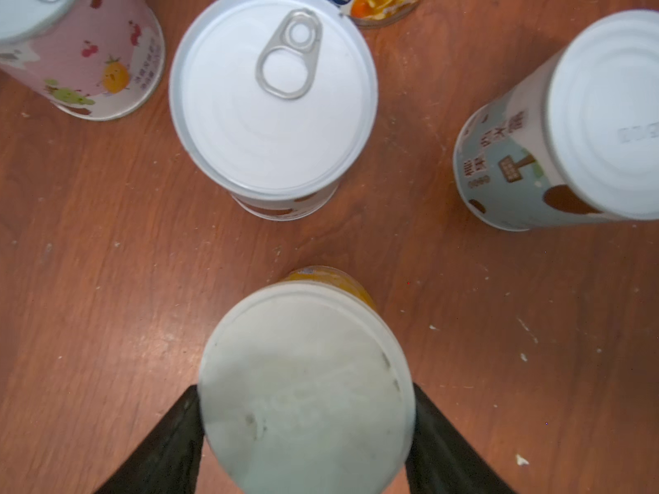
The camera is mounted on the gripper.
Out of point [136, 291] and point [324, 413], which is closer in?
point [324, 413]

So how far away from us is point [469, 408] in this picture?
174 mm

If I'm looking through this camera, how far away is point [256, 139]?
99 mm

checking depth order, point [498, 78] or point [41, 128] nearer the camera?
point [41, 128]

